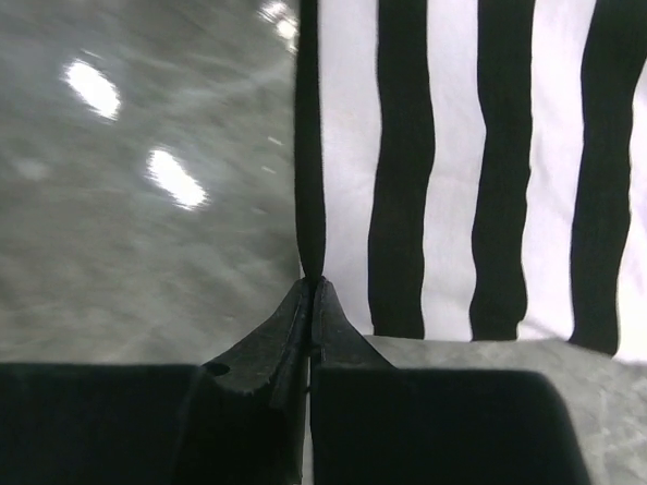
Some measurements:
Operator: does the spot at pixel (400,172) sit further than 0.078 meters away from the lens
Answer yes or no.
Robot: Yes.
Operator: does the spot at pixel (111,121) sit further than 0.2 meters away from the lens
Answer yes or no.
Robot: No.
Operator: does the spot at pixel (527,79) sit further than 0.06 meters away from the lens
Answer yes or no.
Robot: Yes.
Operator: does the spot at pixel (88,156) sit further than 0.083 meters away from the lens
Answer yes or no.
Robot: Yes.
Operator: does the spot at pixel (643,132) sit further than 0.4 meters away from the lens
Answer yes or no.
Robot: No.
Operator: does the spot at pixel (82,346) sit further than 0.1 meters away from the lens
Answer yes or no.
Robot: Yes.
